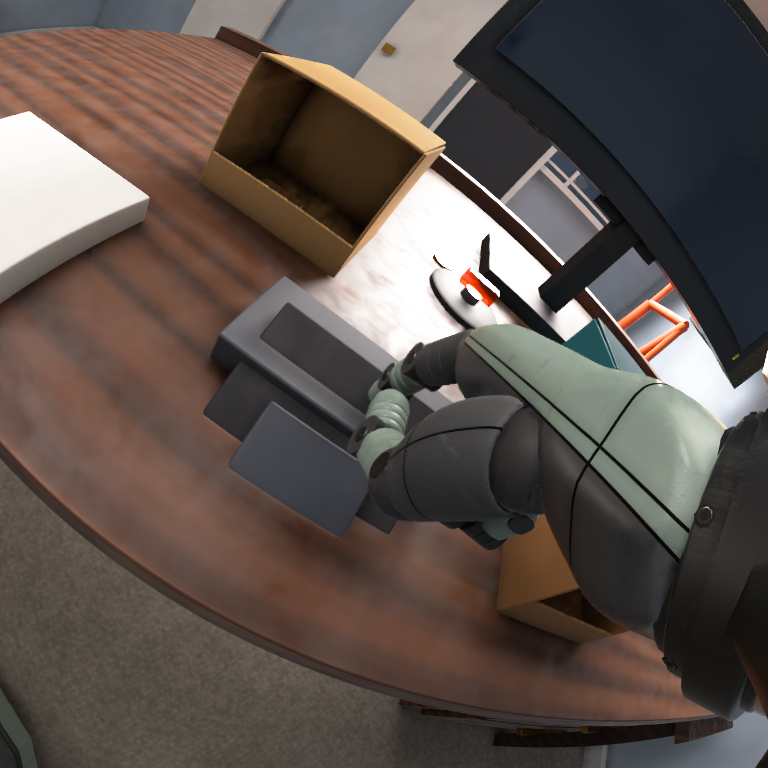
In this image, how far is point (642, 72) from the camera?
0.37m

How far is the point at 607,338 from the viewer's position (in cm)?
42.4

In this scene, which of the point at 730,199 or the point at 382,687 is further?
the point at 730,199

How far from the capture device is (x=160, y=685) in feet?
1.78

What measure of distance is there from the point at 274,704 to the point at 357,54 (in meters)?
3.56

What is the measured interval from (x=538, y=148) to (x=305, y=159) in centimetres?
256.5

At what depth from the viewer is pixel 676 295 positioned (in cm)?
232.0

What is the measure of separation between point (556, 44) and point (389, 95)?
241.7 cm

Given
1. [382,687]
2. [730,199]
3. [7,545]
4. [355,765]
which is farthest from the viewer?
[355,765]

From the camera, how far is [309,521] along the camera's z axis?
0.21 metres

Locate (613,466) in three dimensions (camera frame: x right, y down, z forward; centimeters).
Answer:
(4.3, 1.6, 6.2)

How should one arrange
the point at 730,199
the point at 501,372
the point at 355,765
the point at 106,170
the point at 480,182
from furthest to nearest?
the point at 480,182 > the point at 355,765 > the point at 730,199 > the point at 106,170 > the point at 501,372

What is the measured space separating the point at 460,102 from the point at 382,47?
69.4 cm

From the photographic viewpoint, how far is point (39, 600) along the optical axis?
48.4cm

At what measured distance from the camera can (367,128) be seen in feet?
1.27

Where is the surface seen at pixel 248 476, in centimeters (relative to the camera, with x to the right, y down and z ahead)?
(-7.6, 5.2, 20.2)

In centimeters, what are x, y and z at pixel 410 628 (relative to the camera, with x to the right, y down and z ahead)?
(1.6, 14.9, 20.2)

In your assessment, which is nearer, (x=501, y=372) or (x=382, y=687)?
(x=501, y=372)

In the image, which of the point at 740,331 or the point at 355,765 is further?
the point at 355,765

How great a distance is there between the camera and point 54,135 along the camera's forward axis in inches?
8.06

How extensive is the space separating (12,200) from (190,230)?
158 millimetres

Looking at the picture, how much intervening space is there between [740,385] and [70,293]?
2.53m

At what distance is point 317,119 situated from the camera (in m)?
0.39
